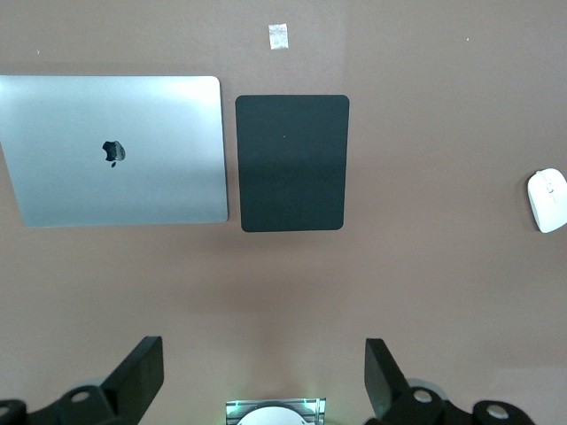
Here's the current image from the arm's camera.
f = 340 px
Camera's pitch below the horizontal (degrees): 71 deg
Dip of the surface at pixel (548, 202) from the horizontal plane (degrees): 6 deg
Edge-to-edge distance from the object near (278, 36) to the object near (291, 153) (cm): 6 cm
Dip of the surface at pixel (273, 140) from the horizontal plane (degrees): 0 deg
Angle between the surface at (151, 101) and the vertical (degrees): 89 deg
